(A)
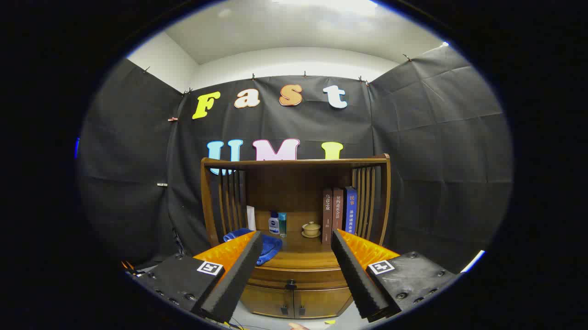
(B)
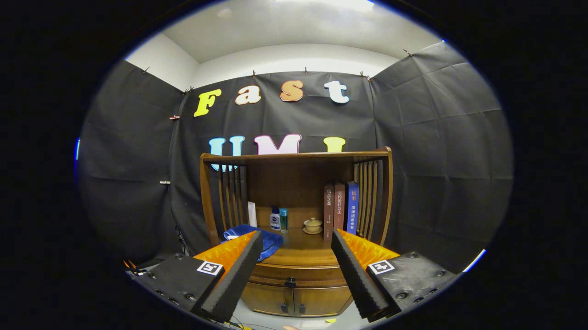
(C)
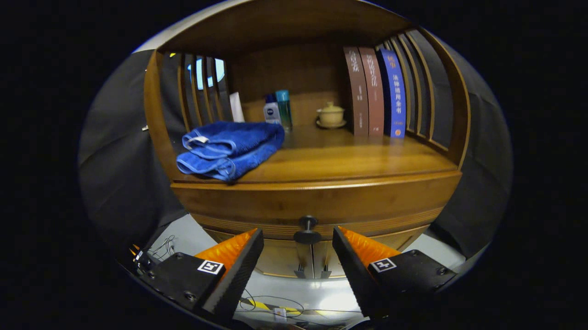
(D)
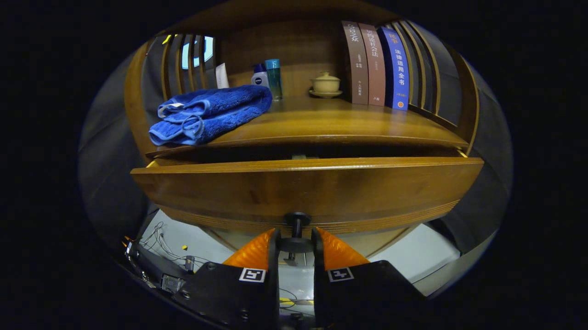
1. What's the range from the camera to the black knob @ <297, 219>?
It's roughly 127 mm from the lens.
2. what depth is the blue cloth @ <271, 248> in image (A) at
Approximately 453 mm.
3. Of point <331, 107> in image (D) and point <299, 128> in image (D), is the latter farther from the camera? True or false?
false
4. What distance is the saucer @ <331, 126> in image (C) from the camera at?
Somewhere near 383 mm.
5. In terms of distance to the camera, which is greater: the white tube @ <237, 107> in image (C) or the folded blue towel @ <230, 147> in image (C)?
The farther one is the white tube.
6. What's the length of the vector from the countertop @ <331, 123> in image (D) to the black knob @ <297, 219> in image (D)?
My estimate is 117 mm.
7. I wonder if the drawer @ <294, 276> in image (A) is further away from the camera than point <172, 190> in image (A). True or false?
false
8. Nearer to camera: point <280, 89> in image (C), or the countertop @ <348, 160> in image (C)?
Closer: the countertop @ <348, 160> in image (C)
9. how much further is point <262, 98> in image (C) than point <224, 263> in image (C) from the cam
Estimated 369 mm.
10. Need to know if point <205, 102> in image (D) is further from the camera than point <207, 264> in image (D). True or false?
true
